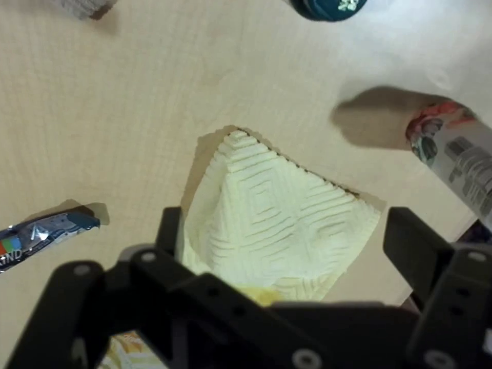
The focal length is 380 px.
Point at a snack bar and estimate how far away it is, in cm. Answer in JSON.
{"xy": [32, 241], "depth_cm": 43.8}
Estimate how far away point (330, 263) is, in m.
0.447
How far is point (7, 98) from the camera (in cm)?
35.9
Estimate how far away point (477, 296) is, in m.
0.091
